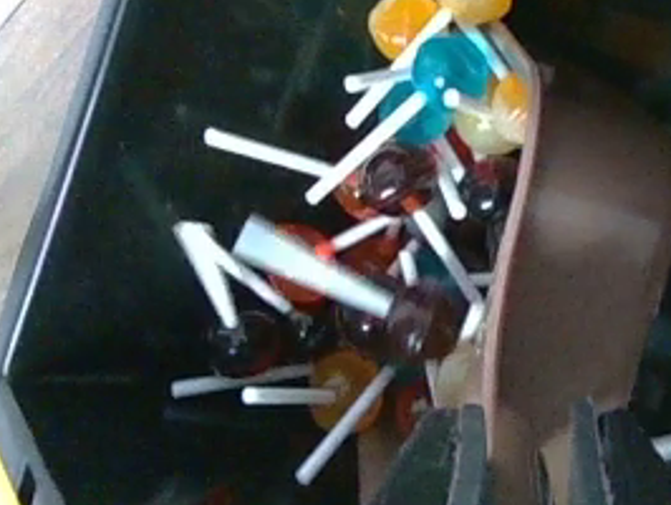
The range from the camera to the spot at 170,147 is eighteen centimetres.
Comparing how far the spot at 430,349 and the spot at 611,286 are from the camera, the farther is the spot at 430,349.
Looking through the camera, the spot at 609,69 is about seventeen centimetres away.
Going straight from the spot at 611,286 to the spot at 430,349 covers six centimetres.
